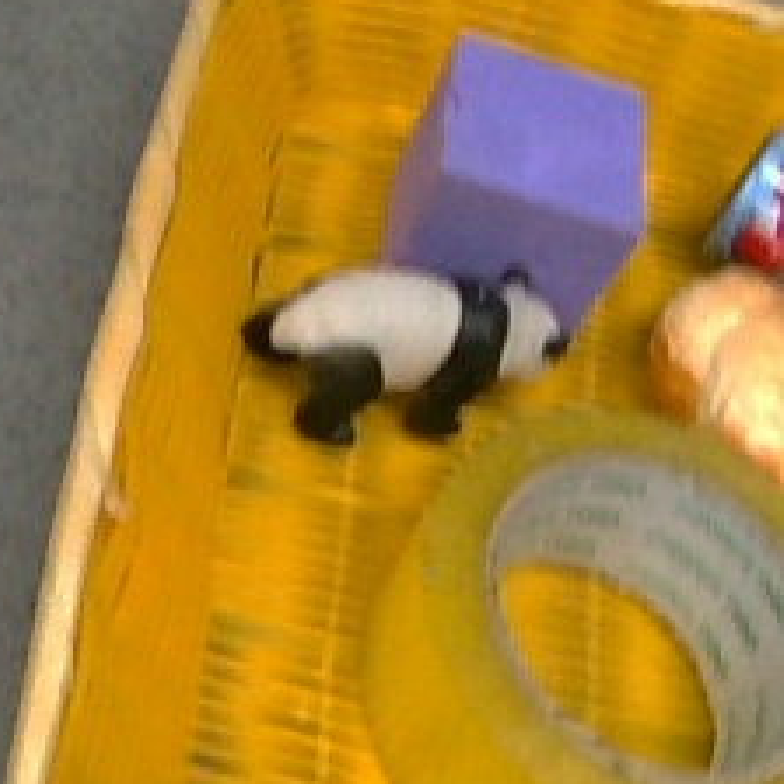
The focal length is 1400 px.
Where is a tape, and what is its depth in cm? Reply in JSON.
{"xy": [642, 502], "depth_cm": 35.2}
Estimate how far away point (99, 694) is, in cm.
28.0
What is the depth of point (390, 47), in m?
0.466
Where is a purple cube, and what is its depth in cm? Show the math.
Position in the image: (526, 152)
Opposite edges: (490, 279), (568, 69)
Size in the image = √((568 - 490)² + (279 - 69)²) = 224 px
Actual size ≈ 6.6 cm
Distance = focal length · actual size / size in the image = 1400 · 6.6 / 224 = 41.2 cm
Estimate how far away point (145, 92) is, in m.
0.469
